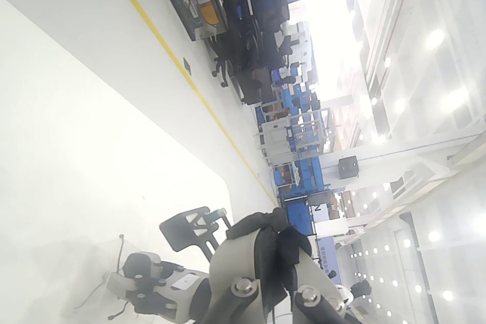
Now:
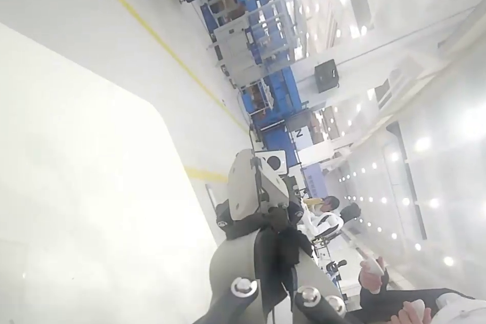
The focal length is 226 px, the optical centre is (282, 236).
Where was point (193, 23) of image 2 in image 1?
[248, 117]
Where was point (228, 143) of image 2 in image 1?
[256, 208]
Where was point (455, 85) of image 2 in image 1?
[464, 190]
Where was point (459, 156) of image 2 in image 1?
[471, 252]
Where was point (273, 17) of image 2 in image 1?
[310, 121]
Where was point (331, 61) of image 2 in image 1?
[353, 157]
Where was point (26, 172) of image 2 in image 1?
[157, 217]
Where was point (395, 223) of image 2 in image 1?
[407, 310]
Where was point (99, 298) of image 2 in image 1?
hidden
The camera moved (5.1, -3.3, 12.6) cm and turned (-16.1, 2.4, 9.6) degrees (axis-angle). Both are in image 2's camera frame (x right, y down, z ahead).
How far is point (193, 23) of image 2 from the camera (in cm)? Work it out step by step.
Match in image 1: (248, 117)
Lens distortion: small
Corrected for the turn = (248, 117) rotated by (16.1, -2.4, -9.6) degrees = (199, 28)
Shift in x = 199 - 193 = 6 px, too small to triangulate
Depth by eye ~ 372.9 cm
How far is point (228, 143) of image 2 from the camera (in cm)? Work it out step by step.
Match in image 1: (256, 208)
Lens distortion: small
Corrected for the turn = (256, 208) rotated by (16.1, -2.4, -9.6) degrees = (234, 145)
Shift in x = 234 - 228 = 6 px, too small to triangulate
Depth by eye ~ 373.4 cm
